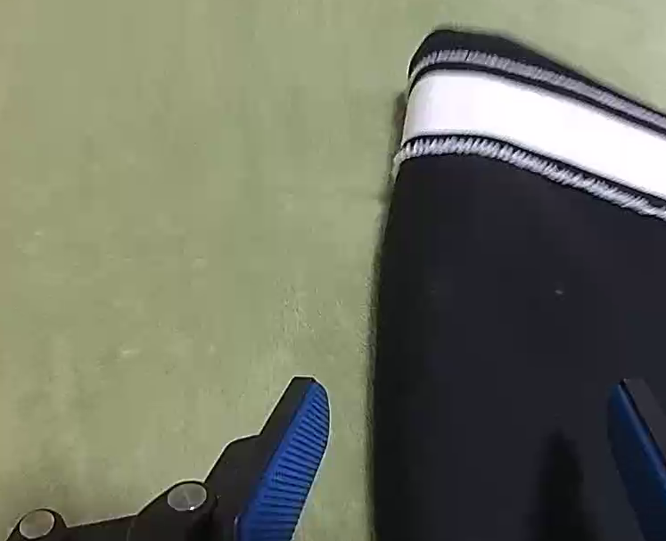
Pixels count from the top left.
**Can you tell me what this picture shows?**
A gripper with blue ribbed pads is held over a piece of dark fabric with a white stripe, which lies on a light green surface.

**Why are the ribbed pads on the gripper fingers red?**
They're blue, not red.

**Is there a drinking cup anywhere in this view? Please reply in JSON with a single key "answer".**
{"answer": "no"}

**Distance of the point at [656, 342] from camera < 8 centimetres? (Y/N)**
N

